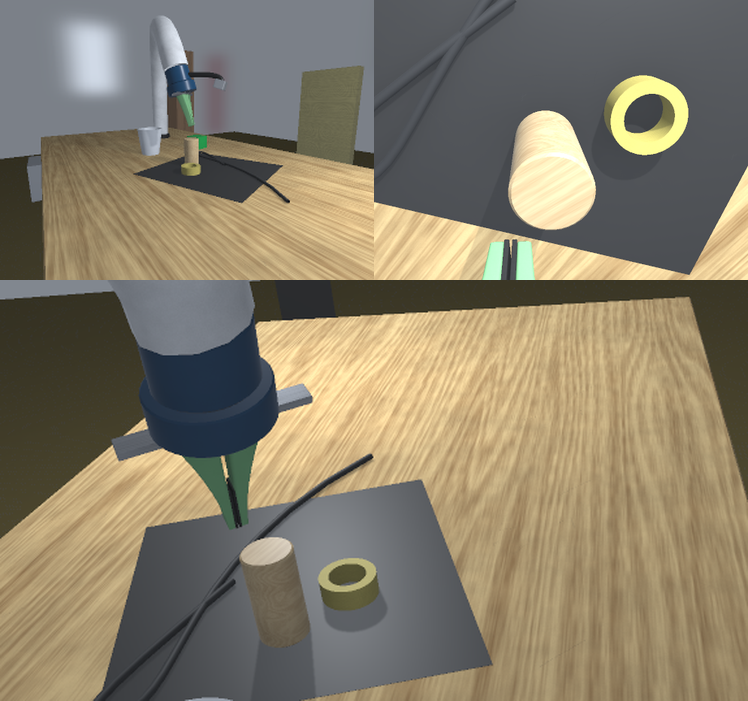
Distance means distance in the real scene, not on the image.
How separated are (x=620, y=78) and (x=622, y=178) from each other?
2.91 inches

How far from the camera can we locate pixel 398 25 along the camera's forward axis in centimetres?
18.9

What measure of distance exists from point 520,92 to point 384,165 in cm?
10.6

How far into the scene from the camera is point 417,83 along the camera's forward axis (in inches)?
7.93

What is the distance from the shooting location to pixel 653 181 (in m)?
0.241

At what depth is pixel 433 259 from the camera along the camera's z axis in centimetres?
24.9

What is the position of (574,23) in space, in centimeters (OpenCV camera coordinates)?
(0.8, -7.3, 19.8)

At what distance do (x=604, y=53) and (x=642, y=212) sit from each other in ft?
0.406

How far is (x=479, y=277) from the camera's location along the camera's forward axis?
0.846 ft

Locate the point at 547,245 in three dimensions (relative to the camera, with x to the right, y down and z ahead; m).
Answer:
(-0.011, 0.082, 0.253)

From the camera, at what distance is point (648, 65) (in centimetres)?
21.2

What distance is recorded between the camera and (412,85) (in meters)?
0.201

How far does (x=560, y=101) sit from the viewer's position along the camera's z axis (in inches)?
8.45

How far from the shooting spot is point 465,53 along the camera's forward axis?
19.8 cm

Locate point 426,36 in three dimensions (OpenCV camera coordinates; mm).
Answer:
(-83, -65, 192)
